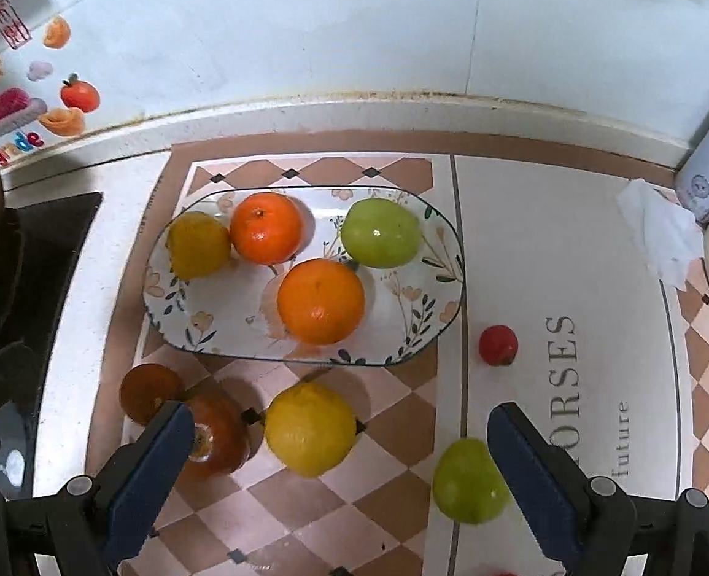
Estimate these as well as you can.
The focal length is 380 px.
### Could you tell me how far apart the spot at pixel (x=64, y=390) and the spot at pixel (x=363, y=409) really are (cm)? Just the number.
30.7

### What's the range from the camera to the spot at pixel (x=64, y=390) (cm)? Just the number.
29.7

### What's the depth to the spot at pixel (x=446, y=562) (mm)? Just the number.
223

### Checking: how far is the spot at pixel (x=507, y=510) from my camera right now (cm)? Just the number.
23.5

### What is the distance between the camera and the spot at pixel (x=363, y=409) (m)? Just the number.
0.277

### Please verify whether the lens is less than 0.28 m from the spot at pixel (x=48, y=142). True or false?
False

